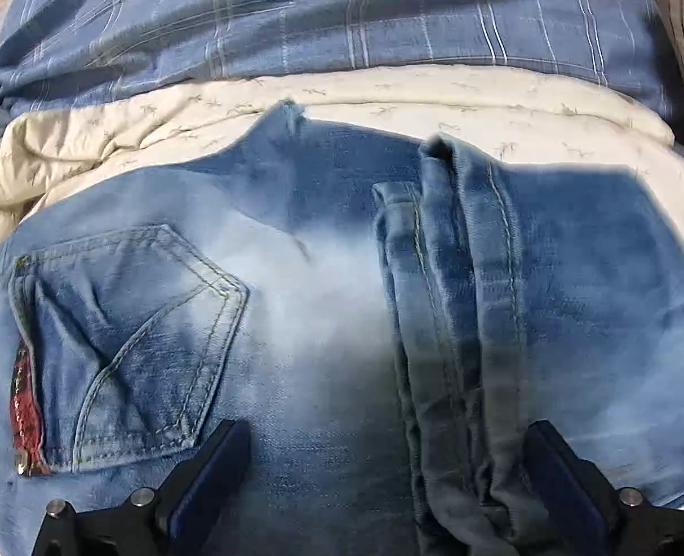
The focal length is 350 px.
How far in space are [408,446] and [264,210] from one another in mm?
115

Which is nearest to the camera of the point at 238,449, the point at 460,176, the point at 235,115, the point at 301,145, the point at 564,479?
the point at 564,479

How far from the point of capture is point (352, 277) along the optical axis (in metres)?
0.136

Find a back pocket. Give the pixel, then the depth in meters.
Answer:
[130,347], 0.110 meters

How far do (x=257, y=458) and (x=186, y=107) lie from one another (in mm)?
371

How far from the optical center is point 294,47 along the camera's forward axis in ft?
1.057

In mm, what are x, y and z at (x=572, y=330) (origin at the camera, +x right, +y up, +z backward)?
(87, -18, -109)

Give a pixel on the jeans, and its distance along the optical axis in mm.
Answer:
(300, 334), 122 mm

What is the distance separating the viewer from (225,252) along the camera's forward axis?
14.0 cm

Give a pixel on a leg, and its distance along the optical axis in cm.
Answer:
(462,369), 10.7 cm

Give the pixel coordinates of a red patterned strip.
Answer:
(26, 408)

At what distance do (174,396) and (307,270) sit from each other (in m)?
0.070

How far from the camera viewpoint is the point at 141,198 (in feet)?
0.513

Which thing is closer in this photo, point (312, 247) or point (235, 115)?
point (312, 247)

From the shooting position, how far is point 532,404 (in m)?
0.097

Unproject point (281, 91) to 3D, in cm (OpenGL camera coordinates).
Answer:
(-6.3, 18.4, -30.2)

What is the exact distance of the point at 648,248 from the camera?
123mm

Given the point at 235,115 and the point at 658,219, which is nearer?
the point at 658,219

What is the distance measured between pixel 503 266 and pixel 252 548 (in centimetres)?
12.5

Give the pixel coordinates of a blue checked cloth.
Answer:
(327, 14)

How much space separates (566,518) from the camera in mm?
57

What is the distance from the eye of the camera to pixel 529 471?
8.1 cm
